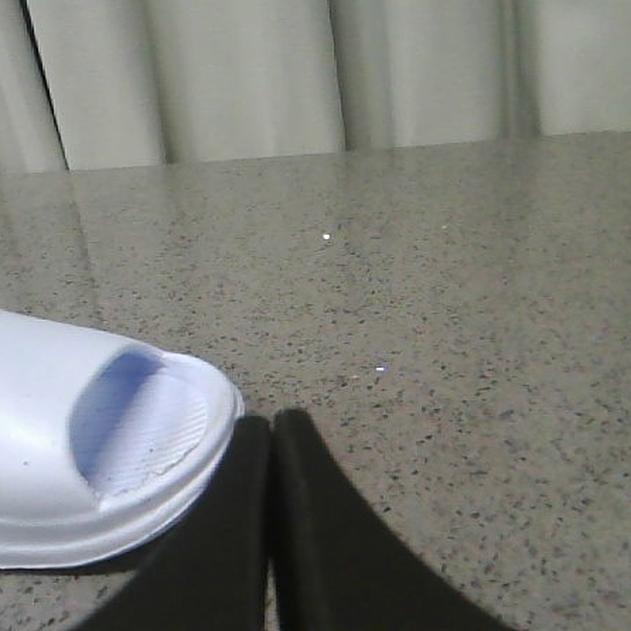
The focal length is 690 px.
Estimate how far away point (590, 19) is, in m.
0.553
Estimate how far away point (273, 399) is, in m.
0.281
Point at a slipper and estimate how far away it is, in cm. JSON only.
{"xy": [2, 447], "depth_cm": 21.0}
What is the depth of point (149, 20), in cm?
61.4
